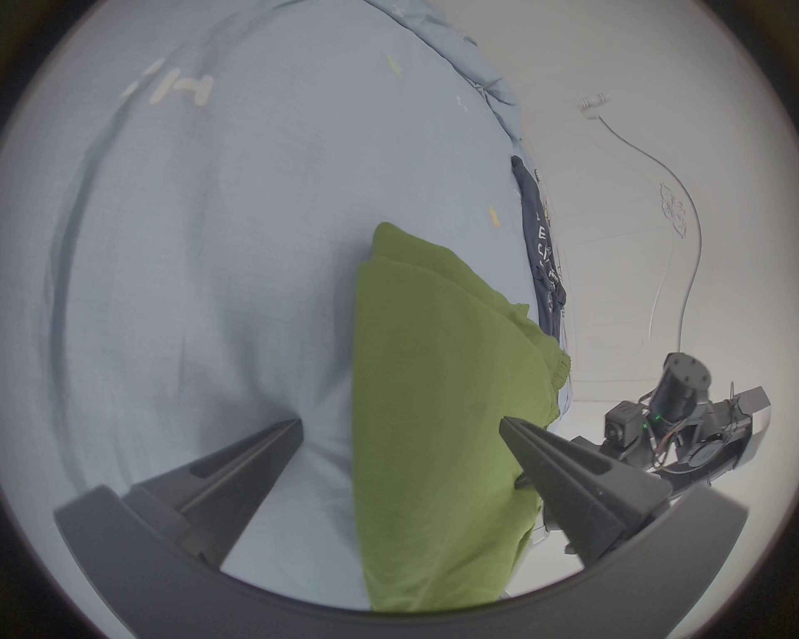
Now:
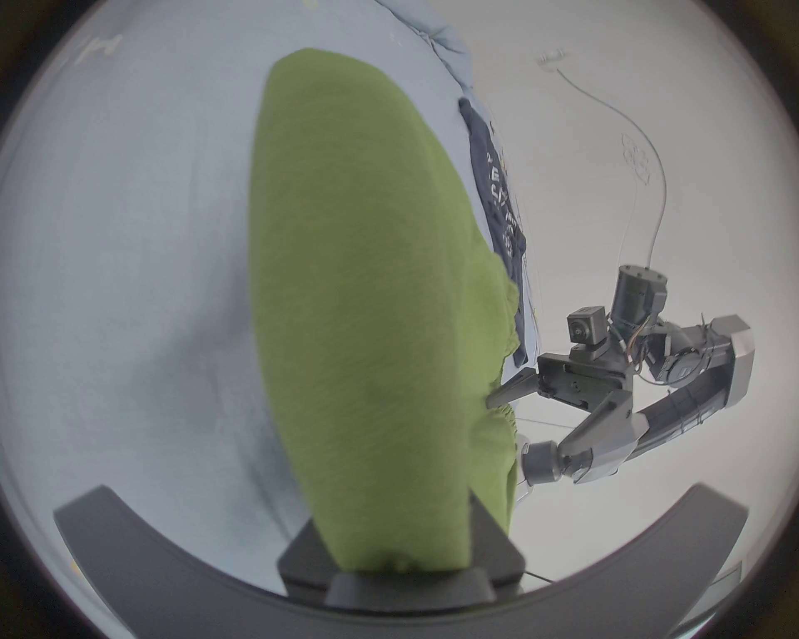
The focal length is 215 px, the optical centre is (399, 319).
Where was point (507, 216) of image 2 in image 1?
[550, 273]
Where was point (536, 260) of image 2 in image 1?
[573, 311]
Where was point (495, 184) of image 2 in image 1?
[541, 242]
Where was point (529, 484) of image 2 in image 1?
[547, 530]
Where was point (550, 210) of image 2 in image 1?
[590, 262]
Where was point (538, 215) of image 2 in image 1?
[578, 267]
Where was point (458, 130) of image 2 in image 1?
[512, 194]
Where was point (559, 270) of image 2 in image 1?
[595, 322]
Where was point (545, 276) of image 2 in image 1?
[581, 327]
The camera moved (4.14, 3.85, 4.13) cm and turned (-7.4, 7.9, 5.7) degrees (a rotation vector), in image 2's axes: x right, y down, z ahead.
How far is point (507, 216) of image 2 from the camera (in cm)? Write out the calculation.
Same point in image 1: (550, 273)
Lens distortion: too large to triangulate
Estimated depth: about 48.7 cm
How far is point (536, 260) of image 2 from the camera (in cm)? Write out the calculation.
Same point in image 1: (573, 311)
Lens distortion: too large to triangulate
Estimated depth: about 72.1 cm
